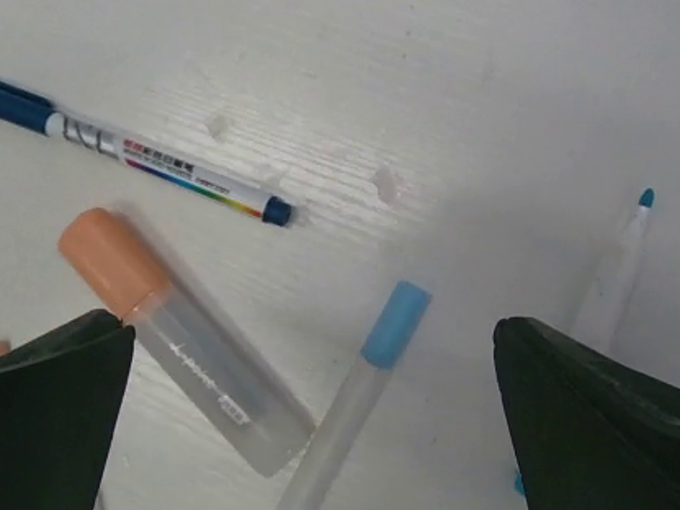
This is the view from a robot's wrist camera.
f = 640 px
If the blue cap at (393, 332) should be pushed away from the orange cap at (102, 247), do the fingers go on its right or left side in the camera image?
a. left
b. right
a. left
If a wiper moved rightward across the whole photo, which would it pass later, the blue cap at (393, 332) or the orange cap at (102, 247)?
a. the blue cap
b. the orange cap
a. the blue cap
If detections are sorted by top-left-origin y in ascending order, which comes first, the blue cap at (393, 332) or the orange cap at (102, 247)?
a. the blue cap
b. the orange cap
b. the orange cap
